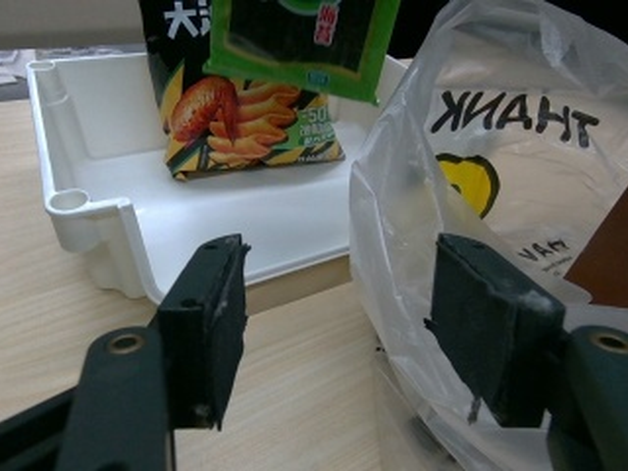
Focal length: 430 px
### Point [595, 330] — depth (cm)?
7.0 centimetres.

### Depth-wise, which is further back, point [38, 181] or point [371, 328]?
Point [38, 181].

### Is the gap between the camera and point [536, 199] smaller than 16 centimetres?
No.

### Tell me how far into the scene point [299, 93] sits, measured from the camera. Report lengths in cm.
31.5 centimetres.

